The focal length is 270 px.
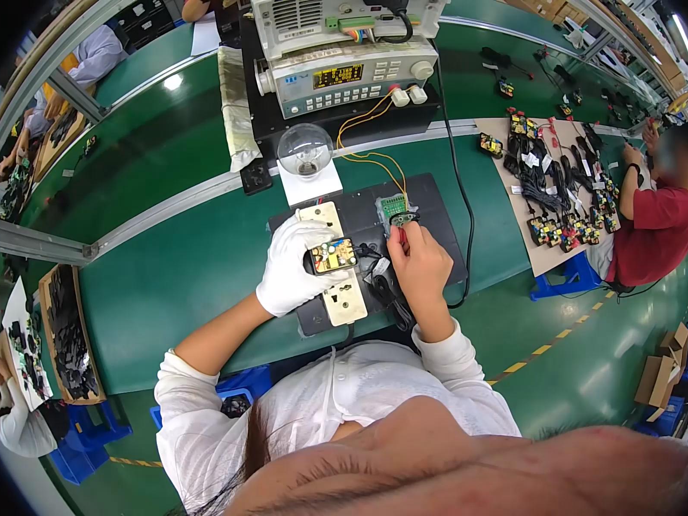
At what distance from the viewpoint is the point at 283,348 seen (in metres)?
0.400

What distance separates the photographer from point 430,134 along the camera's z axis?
449 millimetres

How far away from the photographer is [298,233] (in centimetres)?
32.3

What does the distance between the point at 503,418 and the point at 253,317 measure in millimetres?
356

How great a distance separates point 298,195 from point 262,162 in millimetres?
102

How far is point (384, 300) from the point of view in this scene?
0.372 m

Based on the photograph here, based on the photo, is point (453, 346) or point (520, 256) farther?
point (520, 256)

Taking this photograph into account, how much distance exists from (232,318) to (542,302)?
1.669 m

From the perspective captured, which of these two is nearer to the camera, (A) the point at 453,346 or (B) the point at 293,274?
(B) the point at 293,274

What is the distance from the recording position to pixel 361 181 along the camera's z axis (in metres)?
0.405

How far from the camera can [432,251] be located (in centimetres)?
32.8

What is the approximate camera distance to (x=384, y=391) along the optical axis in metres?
0.273

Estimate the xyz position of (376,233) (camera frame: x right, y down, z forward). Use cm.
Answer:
(5.0, -3.7, 40.0)

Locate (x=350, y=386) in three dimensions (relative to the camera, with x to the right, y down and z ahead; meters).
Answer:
(0.006, 0.149, 0.282)

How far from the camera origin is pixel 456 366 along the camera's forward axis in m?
0.385

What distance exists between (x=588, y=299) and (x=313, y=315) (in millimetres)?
2028

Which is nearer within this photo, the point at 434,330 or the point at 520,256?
the point at 434,330

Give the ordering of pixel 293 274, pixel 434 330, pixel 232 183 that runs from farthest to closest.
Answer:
pixel 232 183 → pixel 434 330 → pixel 293 274

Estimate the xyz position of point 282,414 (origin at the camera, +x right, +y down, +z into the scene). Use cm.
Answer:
(-6.9, 16.8, 24.4)

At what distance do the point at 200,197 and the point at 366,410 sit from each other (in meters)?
0.426

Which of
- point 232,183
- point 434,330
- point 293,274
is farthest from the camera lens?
point 232,183

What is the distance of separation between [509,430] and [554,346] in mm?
1737

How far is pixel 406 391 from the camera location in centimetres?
26.8
